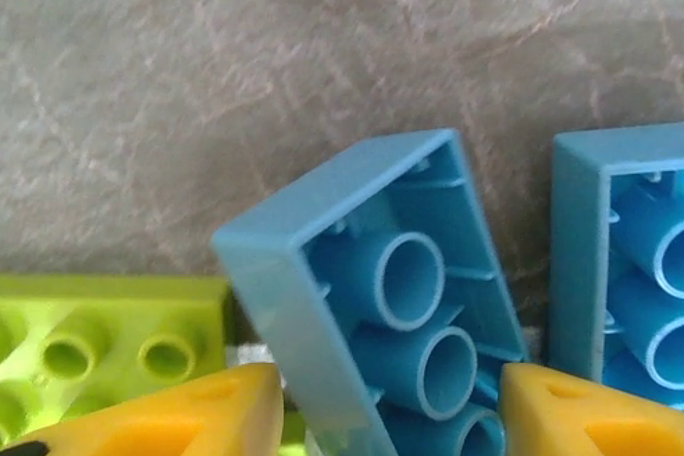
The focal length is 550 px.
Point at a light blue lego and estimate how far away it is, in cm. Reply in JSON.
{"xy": [366, 274], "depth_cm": 7.2}
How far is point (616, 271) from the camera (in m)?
0.094
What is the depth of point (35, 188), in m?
0.092
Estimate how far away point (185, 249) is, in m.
0.097
